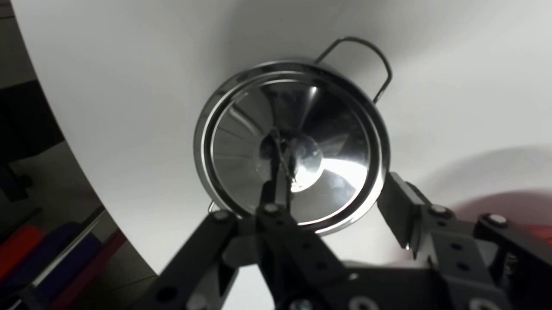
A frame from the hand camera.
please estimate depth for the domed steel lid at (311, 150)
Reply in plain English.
The depth is 15.4 cm.
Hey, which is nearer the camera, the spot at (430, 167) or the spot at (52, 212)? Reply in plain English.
The spot at (430, 167) is closer to the camera.
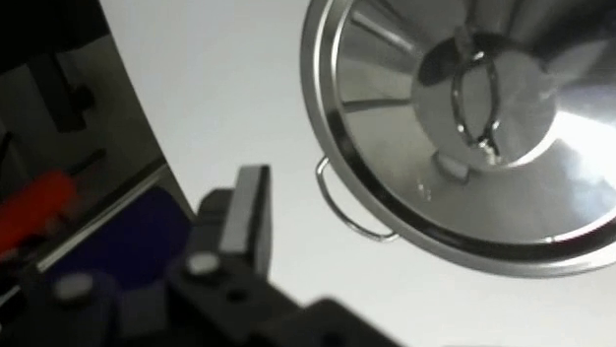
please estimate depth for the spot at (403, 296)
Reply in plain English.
The depth is 31.1 cm.
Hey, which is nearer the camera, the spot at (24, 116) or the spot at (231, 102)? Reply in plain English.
The spot at (231, 102) is closer to the camera.
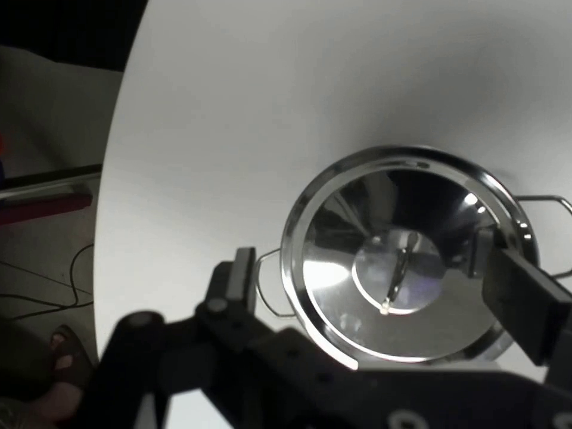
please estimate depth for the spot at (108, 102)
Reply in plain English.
The depth is 118.0 cm.
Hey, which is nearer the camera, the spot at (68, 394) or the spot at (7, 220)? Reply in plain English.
The spot at (7, 220) is closer to the camera.
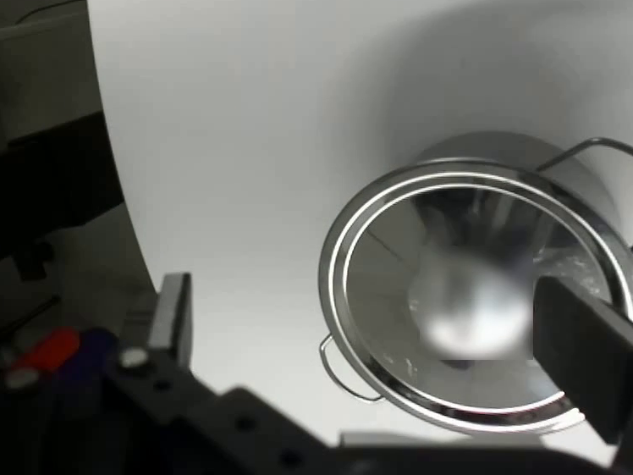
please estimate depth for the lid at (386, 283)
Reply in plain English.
The depth is 21.2 cm.
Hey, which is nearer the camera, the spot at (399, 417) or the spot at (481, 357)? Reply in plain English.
The spot at (481, 357) is closer to the camera.
